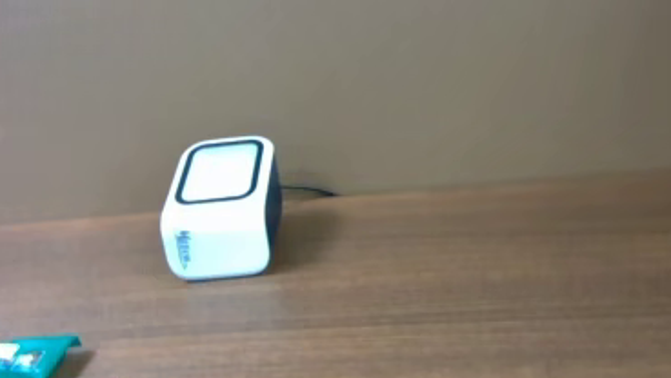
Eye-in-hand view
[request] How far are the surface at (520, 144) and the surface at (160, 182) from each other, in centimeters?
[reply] 39.0 centimeters
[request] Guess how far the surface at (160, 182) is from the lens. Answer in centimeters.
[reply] 67.2 centimeters
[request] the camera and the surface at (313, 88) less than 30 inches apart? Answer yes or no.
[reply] Yes
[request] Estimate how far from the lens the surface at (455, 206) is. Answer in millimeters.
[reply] 585 millimeters
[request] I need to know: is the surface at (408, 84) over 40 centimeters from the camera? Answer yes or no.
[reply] Yes
